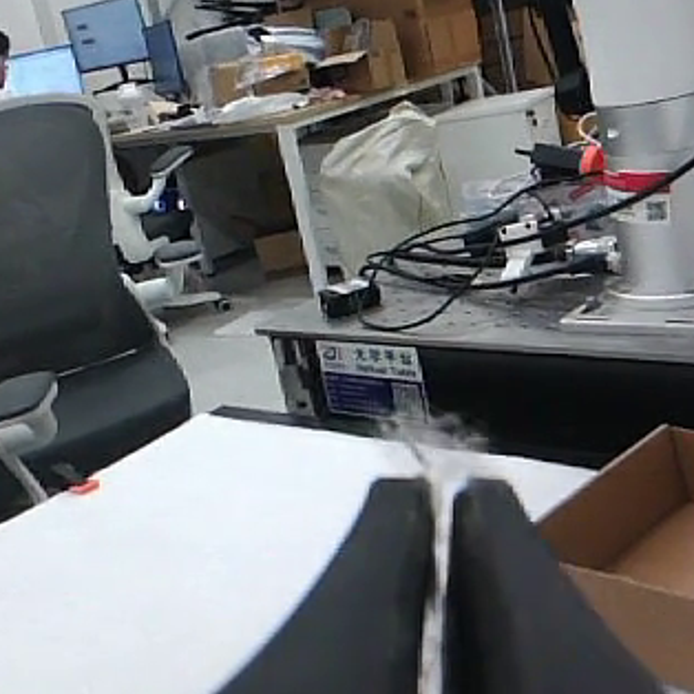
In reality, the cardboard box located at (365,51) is 0.30 metres wide.
